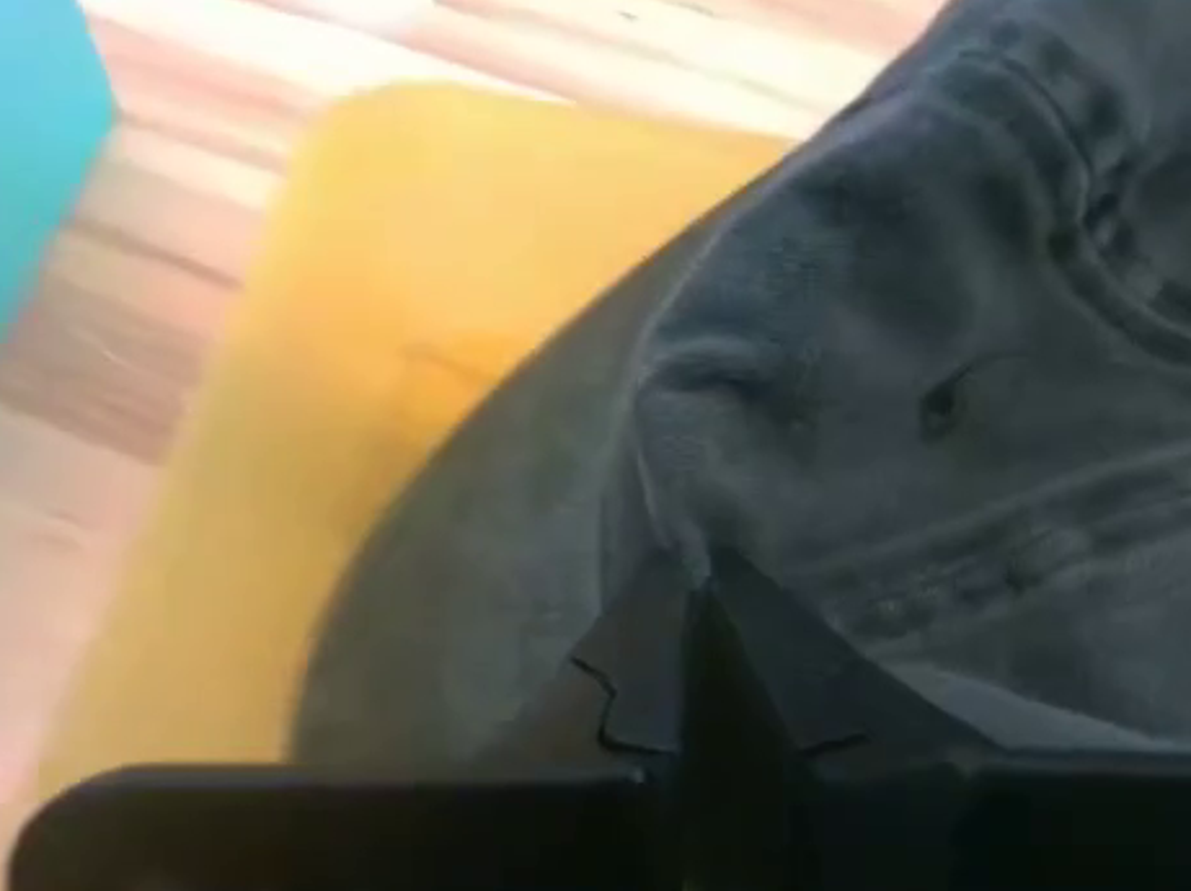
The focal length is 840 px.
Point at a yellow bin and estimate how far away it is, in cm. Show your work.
Location: (308, 494)
Endpoints: (50, 741), (572, 107)
Apparent size = √((572 − 50)² + (741 − 107)²) = 821 px
Physical size ≈ 20.6 cm
Depth = focal length × physical size ÷ apparent size = 840 × 20.6 ÷ 821 = 21.1 cm
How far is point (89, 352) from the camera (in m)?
0.206
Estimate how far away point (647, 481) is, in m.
0.122
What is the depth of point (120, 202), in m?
0.225
